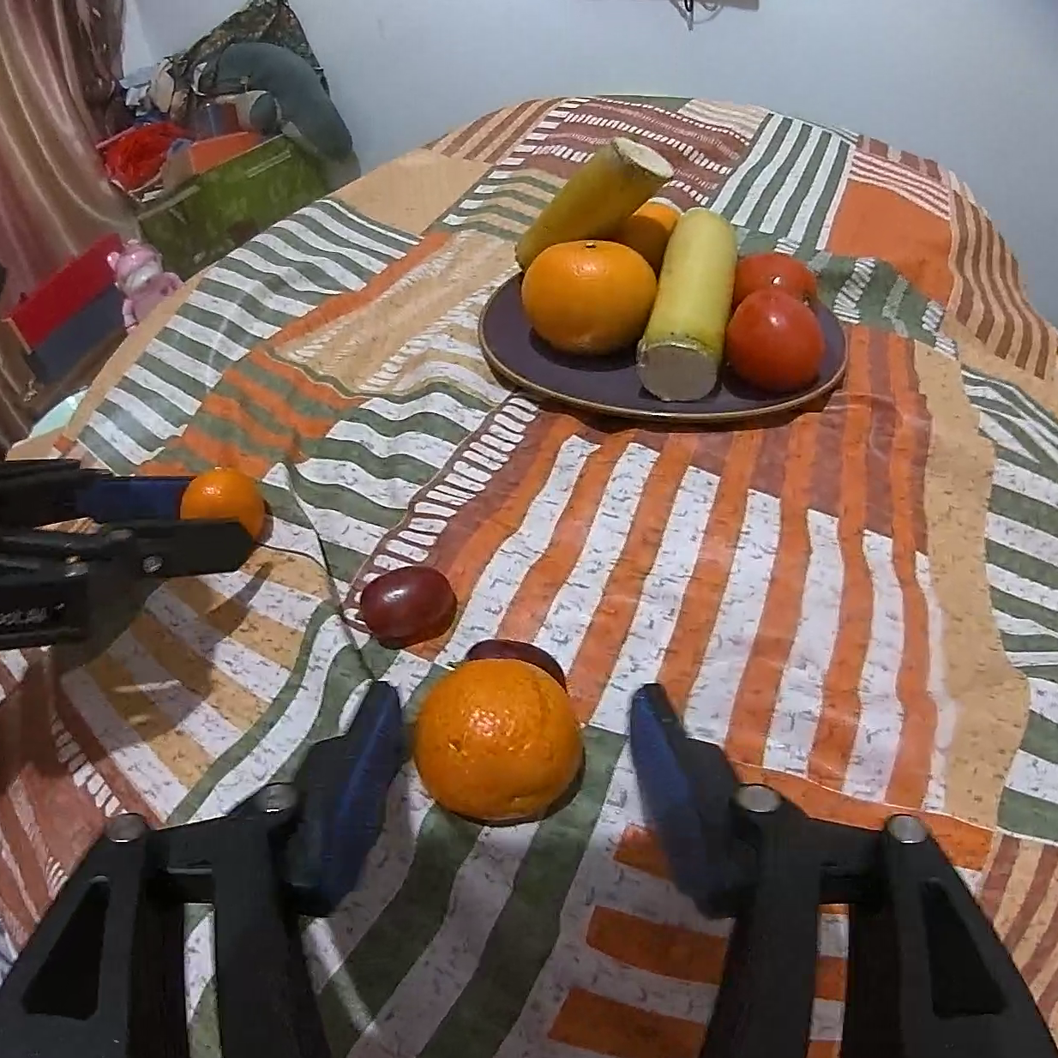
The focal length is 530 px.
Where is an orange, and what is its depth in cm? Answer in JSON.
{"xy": [495, 733], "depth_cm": 10.3}
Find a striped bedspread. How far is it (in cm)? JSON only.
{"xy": [892, 593], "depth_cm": 13.8}
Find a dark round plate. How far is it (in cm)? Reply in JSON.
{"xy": [601, 385], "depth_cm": 22.9}
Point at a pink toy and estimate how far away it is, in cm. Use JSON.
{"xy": [143, 280], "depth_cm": 65.5}
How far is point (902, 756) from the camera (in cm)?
10.3
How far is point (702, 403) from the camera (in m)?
0.209
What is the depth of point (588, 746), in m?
0.127
